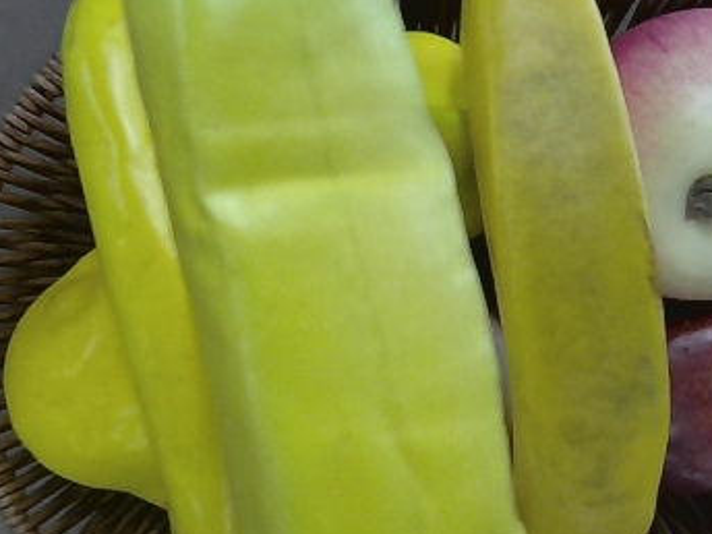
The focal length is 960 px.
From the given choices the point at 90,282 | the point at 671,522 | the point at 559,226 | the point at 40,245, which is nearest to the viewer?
the point at 559,226

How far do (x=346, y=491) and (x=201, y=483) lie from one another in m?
0.115

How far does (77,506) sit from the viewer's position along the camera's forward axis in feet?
1.021

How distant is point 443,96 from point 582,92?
34mm

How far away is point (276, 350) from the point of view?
0.407 feet

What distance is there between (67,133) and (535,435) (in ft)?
0.551

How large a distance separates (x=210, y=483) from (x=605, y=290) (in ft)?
0.343

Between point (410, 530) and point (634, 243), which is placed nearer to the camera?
point (410, 530)

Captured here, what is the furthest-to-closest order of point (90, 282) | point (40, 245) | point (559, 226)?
point (40, 245), point (90, 282), point (559, 226)

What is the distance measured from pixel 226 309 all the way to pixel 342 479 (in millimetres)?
27

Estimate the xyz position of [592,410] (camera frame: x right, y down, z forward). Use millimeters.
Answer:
(56, 34, 231)

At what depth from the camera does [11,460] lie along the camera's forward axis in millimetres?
299

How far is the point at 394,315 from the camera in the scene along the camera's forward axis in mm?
123

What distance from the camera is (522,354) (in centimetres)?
23.1

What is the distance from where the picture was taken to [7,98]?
1.071 ft

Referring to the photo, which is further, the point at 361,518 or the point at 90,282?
the point at 90,282

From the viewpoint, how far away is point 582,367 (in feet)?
0.755

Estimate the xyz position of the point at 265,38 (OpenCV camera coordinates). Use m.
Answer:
(-0.012, -0.029, 0.122)

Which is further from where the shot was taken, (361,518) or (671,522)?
(671,522)

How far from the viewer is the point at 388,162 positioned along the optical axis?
0.410 feet

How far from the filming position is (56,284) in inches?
11.19

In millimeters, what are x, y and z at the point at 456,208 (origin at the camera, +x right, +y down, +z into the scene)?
(14, -8, 131)
